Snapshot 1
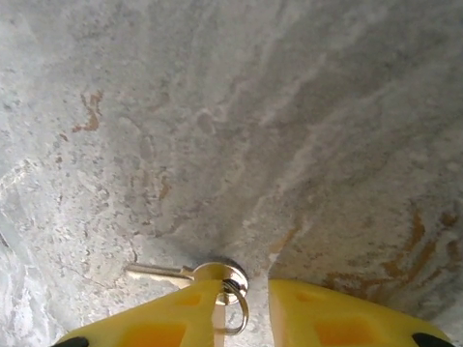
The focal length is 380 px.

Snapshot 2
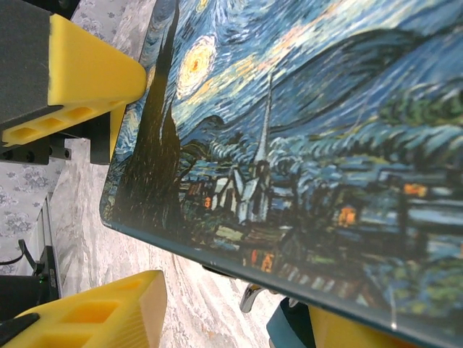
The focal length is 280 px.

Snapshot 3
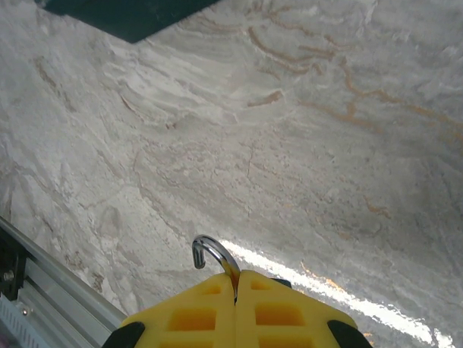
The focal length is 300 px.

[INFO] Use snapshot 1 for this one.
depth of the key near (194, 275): 99mm.
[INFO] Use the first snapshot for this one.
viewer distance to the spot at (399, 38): 45mm.
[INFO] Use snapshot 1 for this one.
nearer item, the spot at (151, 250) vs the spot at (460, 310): The spot at (460, 310).
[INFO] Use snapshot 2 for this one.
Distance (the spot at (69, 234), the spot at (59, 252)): 42mm.
